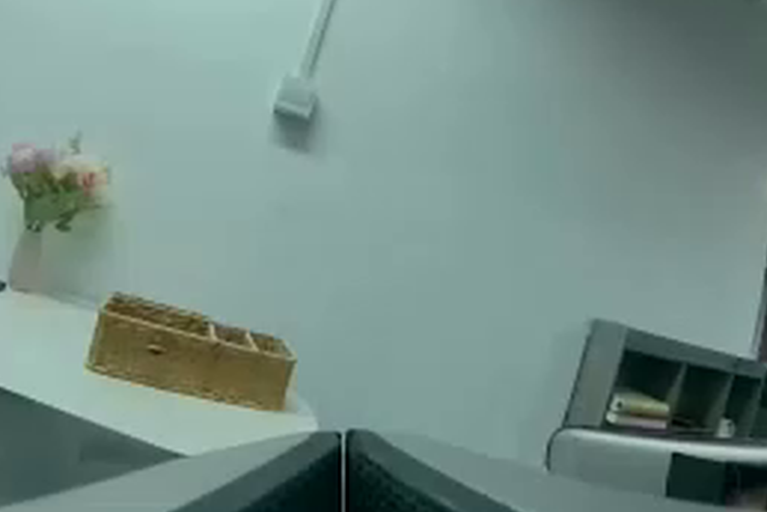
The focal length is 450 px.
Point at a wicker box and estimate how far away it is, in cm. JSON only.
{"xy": [188, 349], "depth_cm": 65.0}
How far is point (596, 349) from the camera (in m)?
1.235
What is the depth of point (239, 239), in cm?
106.0
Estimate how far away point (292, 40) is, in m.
1.118
